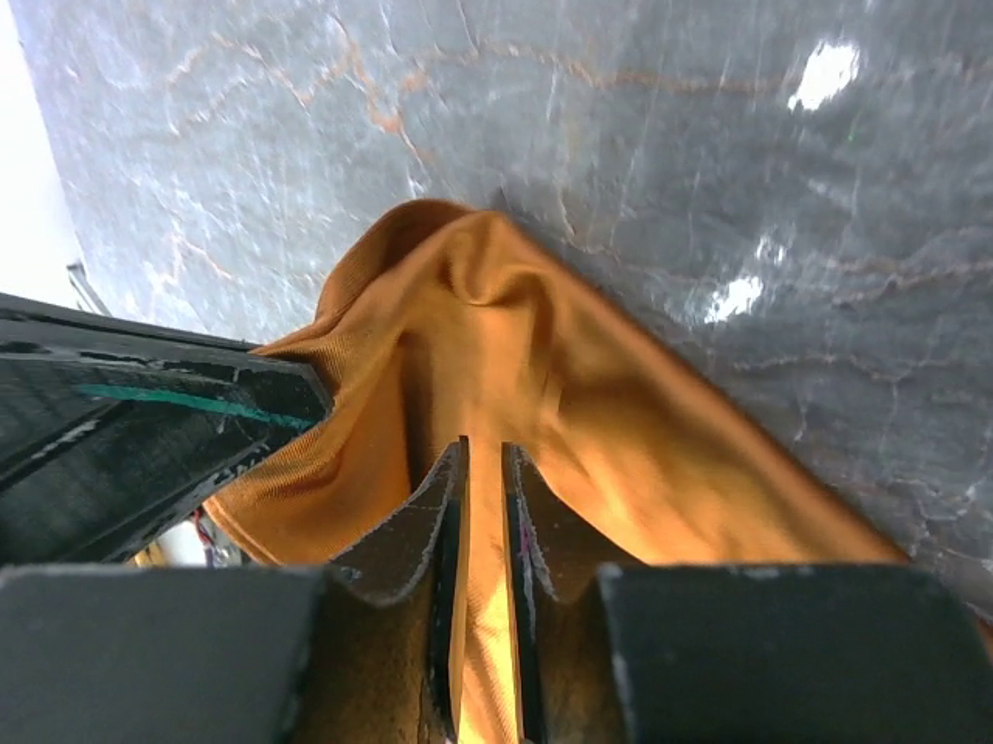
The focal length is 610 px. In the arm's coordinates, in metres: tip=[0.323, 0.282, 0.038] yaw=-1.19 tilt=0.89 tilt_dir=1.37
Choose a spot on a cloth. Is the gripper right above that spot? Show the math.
Cloth: at (450, 332)
Where the gripper would land: (529, 435)
Gap right in the picture ≈ -0.021 m
Gap up in the picture ≈ 0.025 m
Picture right, in the arm's axes = (cos(yaw), sin(yaw)) = (cos(-1.19), sin(-1.19)) = (0.372, -0.928)
Picture up, in the arm's axes = (-sin(yaw), cos(yaw)) = (0.928, 0.372)
Move = gap right × picture right + gap up × picture up = -0.021 × (0.372, -0.928) + 0.025 × (0.928, 0.372) = (0.015, 0.029) m
Goal = tip + move = (0.323, 0.282) + (0.015, 0.029) = (0.338, 0.311) m
Length of the move = √(0.015² + 0.029²) = 0.033 m
Lined up (within 0.02 m)? 0.033 ≥ 0.02, so no
